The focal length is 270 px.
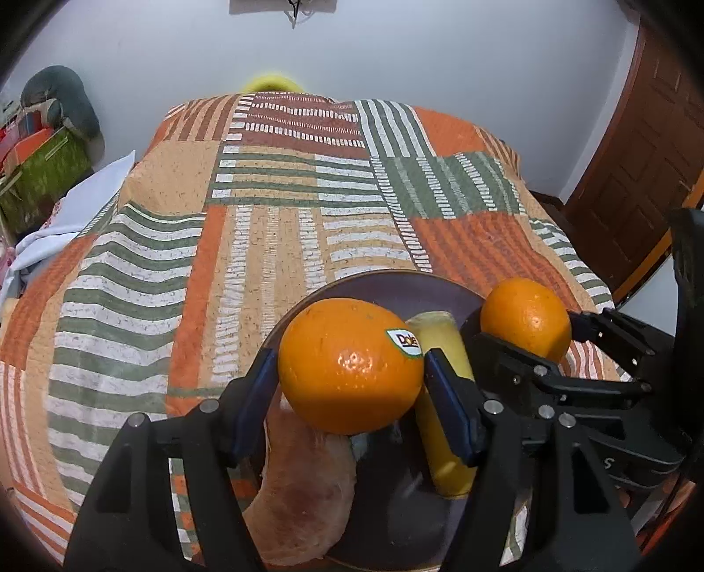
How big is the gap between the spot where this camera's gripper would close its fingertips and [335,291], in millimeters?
51

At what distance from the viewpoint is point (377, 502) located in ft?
0.370

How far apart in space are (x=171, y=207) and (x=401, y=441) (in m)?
0.290

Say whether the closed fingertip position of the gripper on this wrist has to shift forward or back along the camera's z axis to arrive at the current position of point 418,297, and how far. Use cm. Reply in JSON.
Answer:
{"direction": "forward", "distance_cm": 5.1}

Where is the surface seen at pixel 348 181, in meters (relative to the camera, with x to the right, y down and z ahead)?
(-0.006, -0.125, 0.315)

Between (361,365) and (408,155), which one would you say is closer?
(361,365)

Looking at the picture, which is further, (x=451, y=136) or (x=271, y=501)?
(x=451, y=136)

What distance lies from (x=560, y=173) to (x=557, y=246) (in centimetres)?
187.3

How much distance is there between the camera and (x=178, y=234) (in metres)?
0.208

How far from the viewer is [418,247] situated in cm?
26.4

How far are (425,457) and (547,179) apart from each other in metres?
2.125

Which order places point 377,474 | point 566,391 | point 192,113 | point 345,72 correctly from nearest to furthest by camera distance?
point 566,391 < point 377,474 < point 192,113 < point 345,72

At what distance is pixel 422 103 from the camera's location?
1.035 m

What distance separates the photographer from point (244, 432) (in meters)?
0.069

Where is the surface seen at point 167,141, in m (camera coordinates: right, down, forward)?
(-0.237, -0.182, 0.250)

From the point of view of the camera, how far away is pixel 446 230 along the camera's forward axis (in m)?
0.291

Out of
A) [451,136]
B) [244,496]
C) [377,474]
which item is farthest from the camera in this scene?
[451,136]

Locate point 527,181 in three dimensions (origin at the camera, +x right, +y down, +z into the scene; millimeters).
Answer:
(1216, -716, 1504)

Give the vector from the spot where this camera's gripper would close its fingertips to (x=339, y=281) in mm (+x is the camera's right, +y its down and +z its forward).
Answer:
(-8, -36, 43)

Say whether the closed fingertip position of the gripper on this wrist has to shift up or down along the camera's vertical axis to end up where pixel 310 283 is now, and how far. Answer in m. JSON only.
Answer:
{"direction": "up", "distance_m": 0.035}

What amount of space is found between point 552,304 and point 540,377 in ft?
0.181

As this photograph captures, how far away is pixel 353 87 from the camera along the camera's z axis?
3.089 feet

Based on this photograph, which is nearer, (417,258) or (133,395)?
(133,395)

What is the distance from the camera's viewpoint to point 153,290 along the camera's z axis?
17.0cm

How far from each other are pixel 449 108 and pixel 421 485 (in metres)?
1.424

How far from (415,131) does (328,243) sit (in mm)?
282

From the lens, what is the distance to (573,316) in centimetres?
13.5
